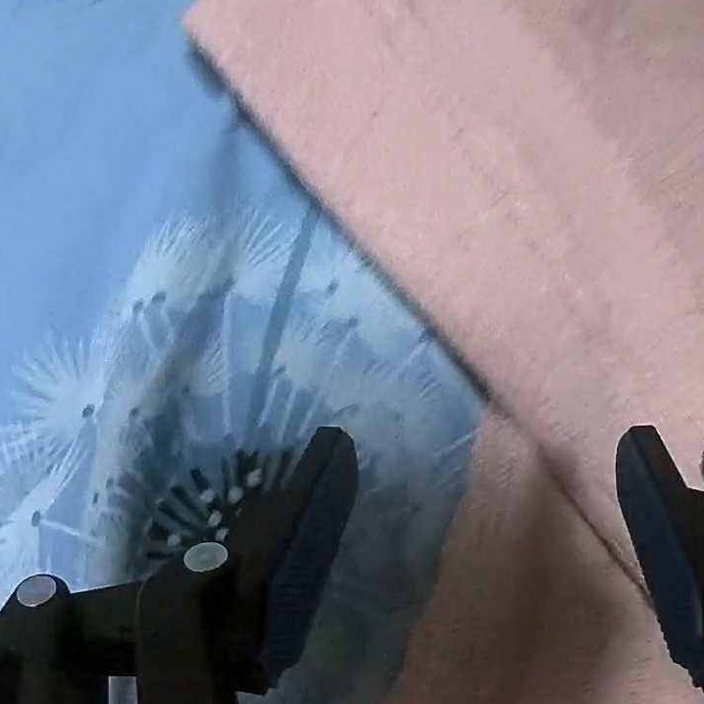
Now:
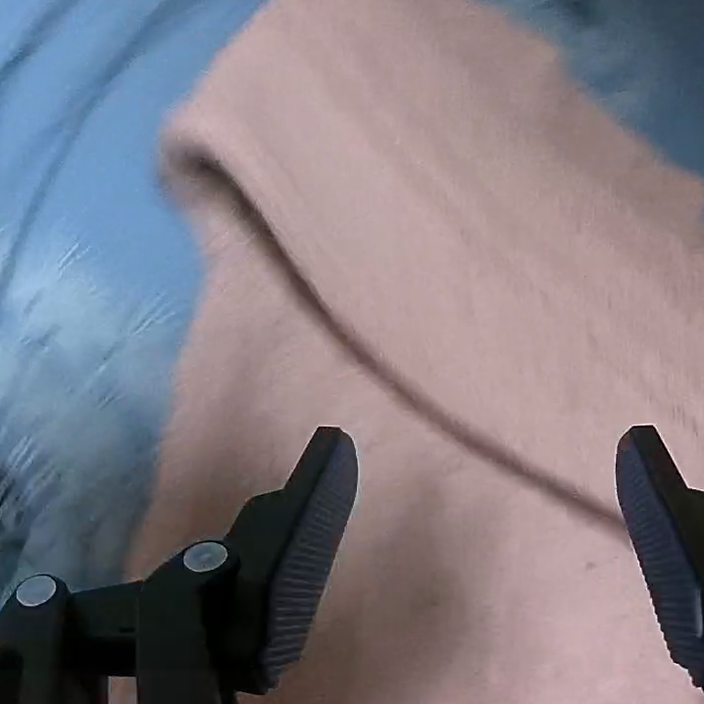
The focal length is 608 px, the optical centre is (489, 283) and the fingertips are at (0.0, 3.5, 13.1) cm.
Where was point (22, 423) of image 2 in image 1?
[325, 413]
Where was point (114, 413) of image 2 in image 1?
[435, 400]
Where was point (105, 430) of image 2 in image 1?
[424, 419]
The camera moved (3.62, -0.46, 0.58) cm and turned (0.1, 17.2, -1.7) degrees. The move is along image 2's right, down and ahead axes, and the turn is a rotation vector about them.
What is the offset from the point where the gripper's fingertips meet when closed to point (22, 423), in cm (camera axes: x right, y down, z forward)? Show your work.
Match in image 1: (325, 413)
Lens distortion: too large to triangulate
Depth by eye: about 11.2 cm
Right of the camera: about -11.3 cm
Down from the camera: about 3.4 cm
From the fingertips = (right, down, depth) - fingertips = (-11.3, 3.4, 11.2) - (0.0, 3.5, 13.1) = (-11.3, -0.1, -1.9) cm
Is that point where the fingertips would close? no
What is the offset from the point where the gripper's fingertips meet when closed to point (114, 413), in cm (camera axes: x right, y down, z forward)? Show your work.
Match in image 1: (435, 400)
Lens distortion: too large to triangulate
Depth by eye: about 13.0 cm
Right of the camera: about -9.5 cm
Down from the camera: about 3.3 cm
From the fingertips = (right, down, depth) - fingertips = (-9.5, 3.3, 13.0) - (0.0, 3.5, 13.1) = (-9.5, -0.2, -0.1) cm
Is that point where the fingertips would close? no
